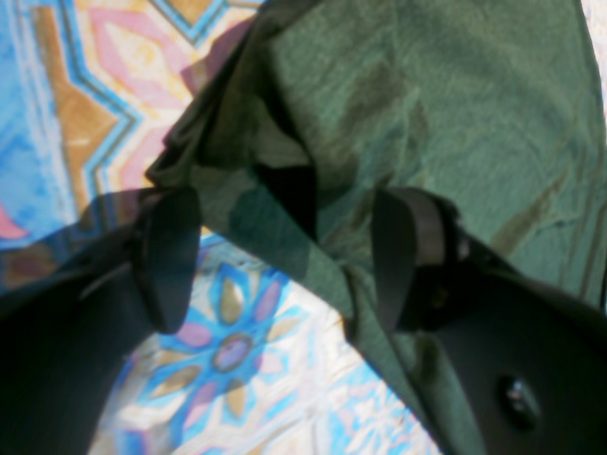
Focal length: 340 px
1. Is the point at (x=145, y=242) or the point at (x=351, y=140) the nearer one?
A. the point at (x=351, y=140) B. the point at (x=145, y=242)
B
2. Depth-wise, the point at (x=190, y=144) or the point at (x=282, y=397): which comes first?
A. the point at (x=190, y=144) B. the point at (x=282, y=397)
A
3. Find the depth of the point at (x=31, y=127).
A. 0.31 m B. 0.20 m C. 0.13 m D. 0.09 m
D
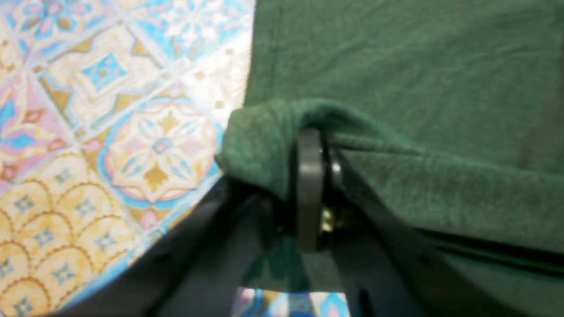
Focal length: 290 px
4. Is the point at (x=308, y=189) or the point at (x=0, y=308) the nearer one?
A. the point at (x=308, y=189) B. the point at (x=0, y=308)
A
5. Depth-wise, the point at (x=491, y=105) or the point at (x=142, y=39): which comes first?
A. the point at (x=491, y=105) B. the point at (x=142, y=39)
A
6. Find the depth of the point at (x=94, y=273).
A. 0.18 m B. 0.11 m C. 0.31 m
A
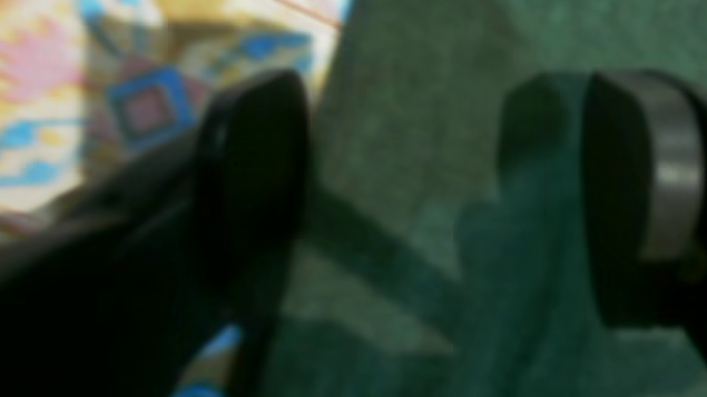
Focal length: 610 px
7. Is the point at (x=511, y=113) or the point at (x=141, y=385) the nearer one?
A. the point at (x=511, y=113) B. the point at (x=141, y=385)
B
8. Find the depth of the point at (x=497, y=53).
A. 0.21 m B. 0.12 m C. 0.07 m
B
